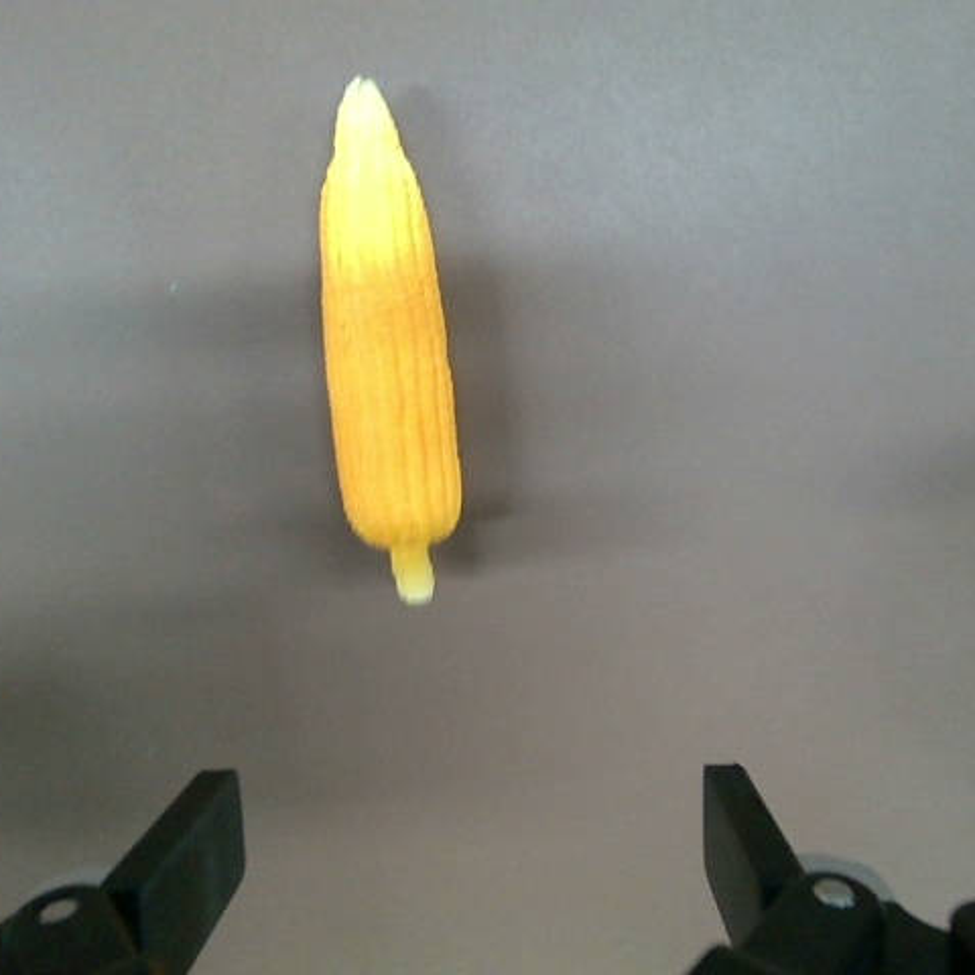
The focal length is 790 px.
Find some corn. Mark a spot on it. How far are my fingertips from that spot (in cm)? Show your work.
Where the fingertips would meet: pixel (475, 776), depth ≈ 16.4 cm
Corn: pixel (384, 319), depth ≈ 29.5 cm
Ahead = object depth - fingertip depth = 29.5 - 16.4 = 13.1 cm
Right of the fingertips ≈ -4.2 cm
Down from the fingertips ≈ -12.4 cm
Straight-line distance = √(ahead² + right² + down²) = √(13.1² + (-4.2)² + (-12.4)²) = 18.5 cm
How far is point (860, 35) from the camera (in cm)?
29.1
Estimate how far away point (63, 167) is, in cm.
31.1
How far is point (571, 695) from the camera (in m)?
0.39
